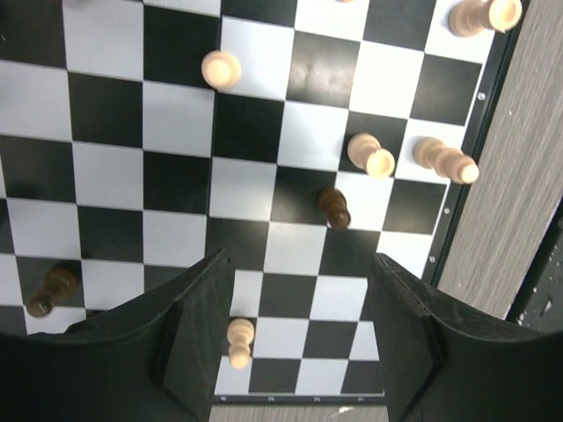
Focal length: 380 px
- Am I right that the light pawn seen at (239, 341) is closer to the camera than the dark pawn seen at (334, 207), or not? Reply YES or NO.
- NO
- If I drew a straight line from the light pawn seen at (239, 341) to the dark pawn seen at (334, 207), how long would it be? I need it in cm.
- 9.8cm
- Compute the depth of point (89, 267) in camera coordinates. I need it in cm.
- 20.9cm
